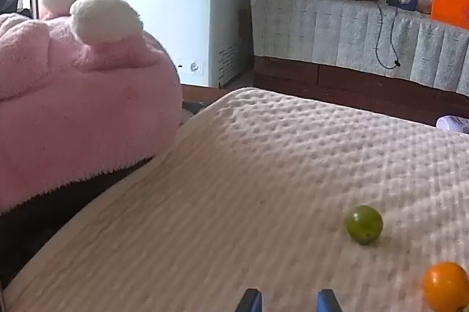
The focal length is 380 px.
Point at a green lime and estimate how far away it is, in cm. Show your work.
Location: (363, 223)
Opposite edges: (350, 211), (378, 238)
Span in the image = √((378 - 350)² + (238 - 211)²) = 39 px
Actual span ≈ 2.9 cm
Depth = focal length · actual span / span in the image = 380 · 2.9 / 39 = 28.3 cm
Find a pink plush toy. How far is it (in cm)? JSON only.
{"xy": [77, 95], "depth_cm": 23.7}
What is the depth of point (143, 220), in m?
0.27
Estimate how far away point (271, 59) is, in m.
1.74
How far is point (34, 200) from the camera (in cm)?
22.0
